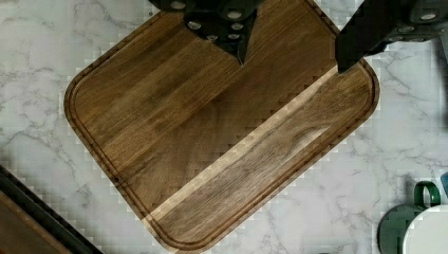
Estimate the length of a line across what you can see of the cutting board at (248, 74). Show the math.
Actual size: about 39.0 cm
Endpoints: (115, 184), (323, 14)
Size in pixels = sqrt((323 - 115)^2 + (184 - 14)^2) = 269 px
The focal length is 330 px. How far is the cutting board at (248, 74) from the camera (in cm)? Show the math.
Distance from the camera = focal length * actual size / size in pixels = 330 * 39.0 / 269 = 47.8 cm
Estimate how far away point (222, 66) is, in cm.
47.7
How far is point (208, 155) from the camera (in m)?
0.46
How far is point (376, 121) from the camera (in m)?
0.49
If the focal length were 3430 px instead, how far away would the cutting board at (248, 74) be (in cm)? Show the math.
Distance from the camera = focal length * actual size / size in pixels = 3430 * 39.0 / 269 = 497.3 cm
